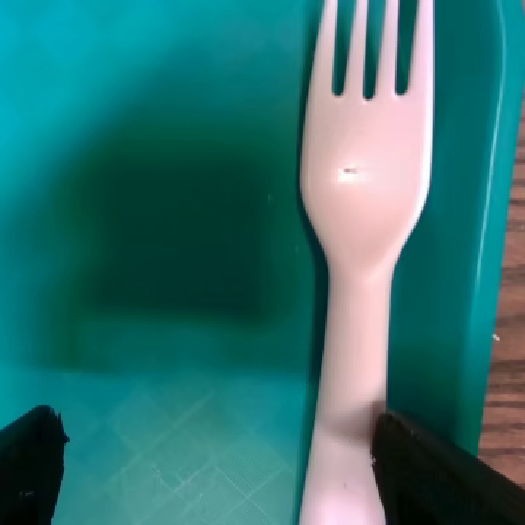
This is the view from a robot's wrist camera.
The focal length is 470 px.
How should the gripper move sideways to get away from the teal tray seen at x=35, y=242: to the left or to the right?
right
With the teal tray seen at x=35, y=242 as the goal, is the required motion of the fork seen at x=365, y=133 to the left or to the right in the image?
left
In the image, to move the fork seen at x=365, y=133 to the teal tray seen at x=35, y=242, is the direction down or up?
down
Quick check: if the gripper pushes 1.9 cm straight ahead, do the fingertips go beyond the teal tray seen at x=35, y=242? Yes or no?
no
